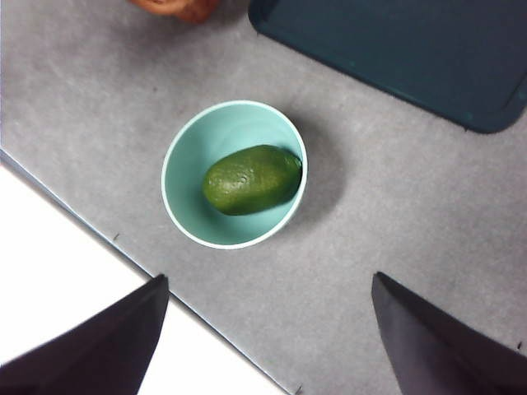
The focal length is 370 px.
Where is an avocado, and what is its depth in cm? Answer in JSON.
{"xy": [250, 179], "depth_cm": 28.5}
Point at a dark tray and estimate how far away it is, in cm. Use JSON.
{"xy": [411, 49], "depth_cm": 32.4}
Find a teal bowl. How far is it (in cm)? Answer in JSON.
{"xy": [178, 206], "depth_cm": 29.8}
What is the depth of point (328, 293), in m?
0.301
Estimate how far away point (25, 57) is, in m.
0.457
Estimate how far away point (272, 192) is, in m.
0.290
